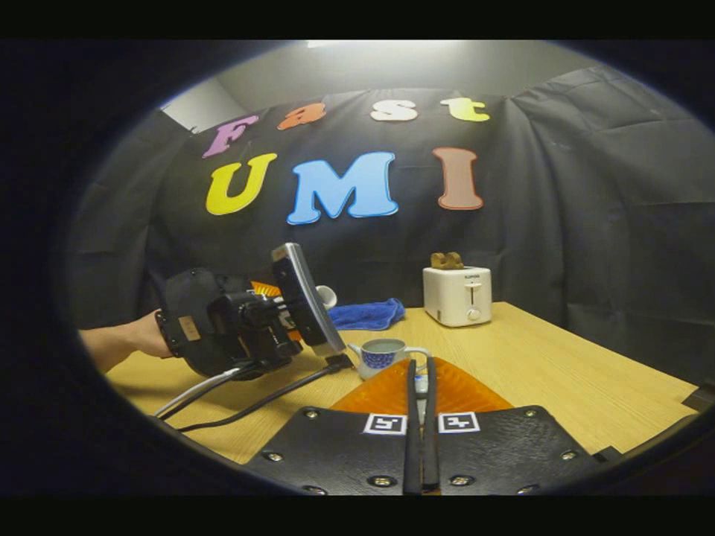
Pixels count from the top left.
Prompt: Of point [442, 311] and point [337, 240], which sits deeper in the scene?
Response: I'd go with point [337, 240].

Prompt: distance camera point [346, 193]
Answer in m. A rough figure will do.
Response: Close to 0.77 meters.

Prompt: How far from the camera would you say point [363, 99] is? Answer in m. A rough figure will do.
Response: 0.87 meters.

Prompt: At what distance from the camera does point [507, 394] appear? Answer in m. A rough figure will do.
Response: About 0.20 meters from the camera.

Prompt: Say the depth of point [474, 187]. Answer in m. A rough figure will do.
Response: Roughly 0.70 meters.

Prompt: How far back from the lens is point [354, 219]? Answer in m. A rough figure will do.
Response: Point [354, 219] sits about 0.77 meters away.

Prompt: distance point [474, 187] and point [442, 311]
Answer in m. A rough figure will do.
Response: Roughly 0.51 meters.

